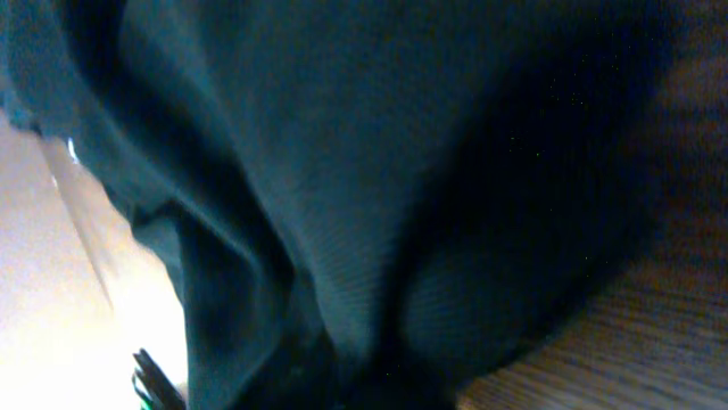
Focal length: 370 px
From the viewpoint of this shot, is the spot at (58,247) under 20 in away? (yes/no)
No.
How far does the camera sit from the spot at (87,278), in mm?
Maybe 920 mm.
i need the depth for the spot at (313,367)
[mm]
Its depth is about 68 mm.
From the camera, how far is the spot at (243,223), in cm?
Around 9.5 cm.
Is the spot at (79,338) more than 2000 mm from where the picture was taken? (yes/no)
No.
